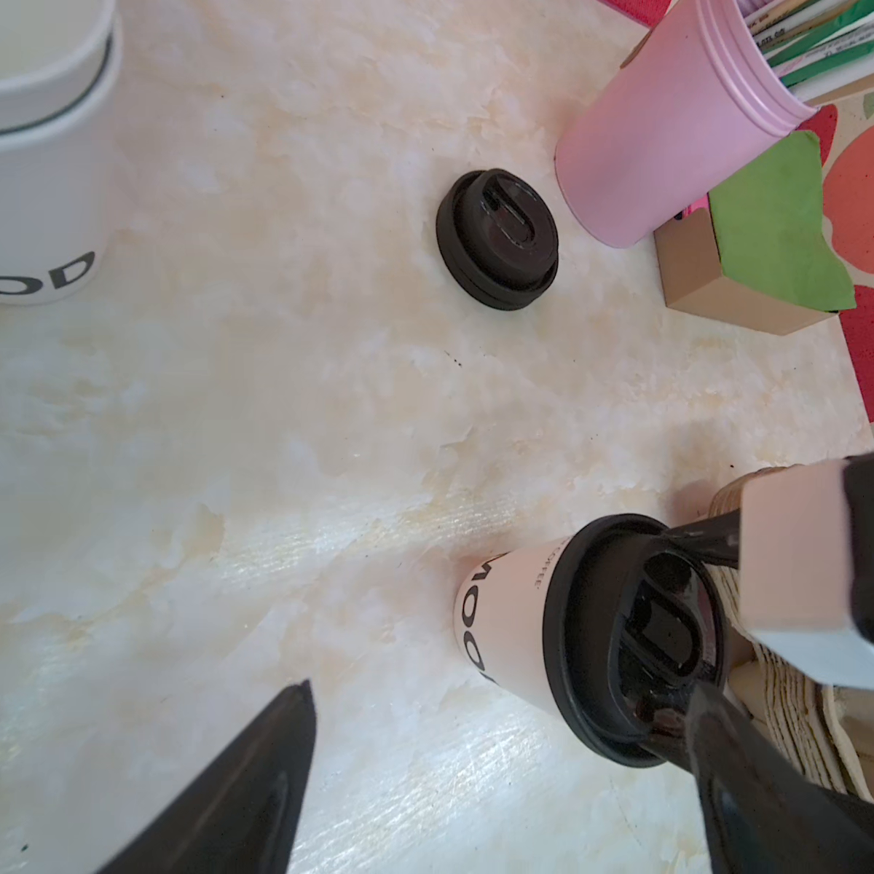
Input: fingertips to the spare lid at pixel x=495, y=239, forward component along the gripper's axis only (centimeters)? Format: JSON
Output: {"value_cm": 26.2}
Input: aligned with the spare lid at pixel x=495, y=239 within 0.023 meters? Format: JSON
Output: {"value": false}
